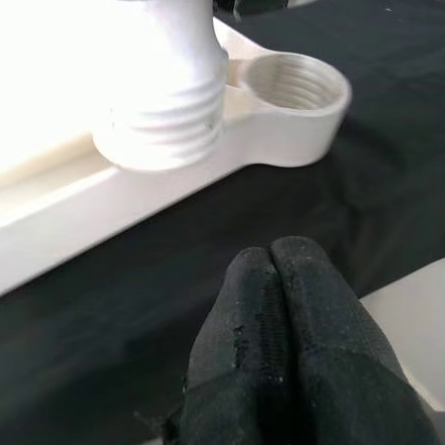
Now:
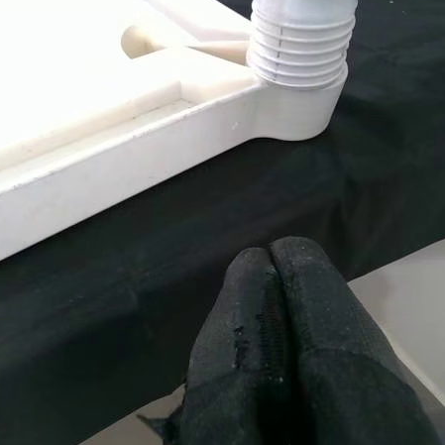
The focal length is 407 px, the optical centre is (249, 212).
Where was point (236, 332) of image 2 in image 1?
on the gripper
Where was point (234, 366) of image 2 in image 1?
on the gripper
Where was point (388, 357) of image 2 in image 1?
on the gripper
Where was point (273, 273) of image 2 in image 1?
on the gripper
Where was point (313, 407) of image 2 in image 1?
on the gripper
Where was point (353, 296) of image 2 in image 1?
on the gripper
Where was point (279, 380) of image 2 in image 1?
on the gripper
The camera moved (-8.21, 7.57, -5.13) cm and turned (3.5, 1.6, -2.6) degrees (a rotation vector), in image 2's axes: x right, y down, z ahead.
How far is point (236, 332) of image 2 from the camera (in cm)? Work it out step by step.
In image 1: it moves with the camera, so can't triangulate
Estimated depth ≈ 6.5 cm
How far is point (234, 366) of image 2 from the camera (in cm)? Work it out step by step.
In image 1: it moves with the camera, so can't triangulate
Estimated depth ≈ 6.0 cm
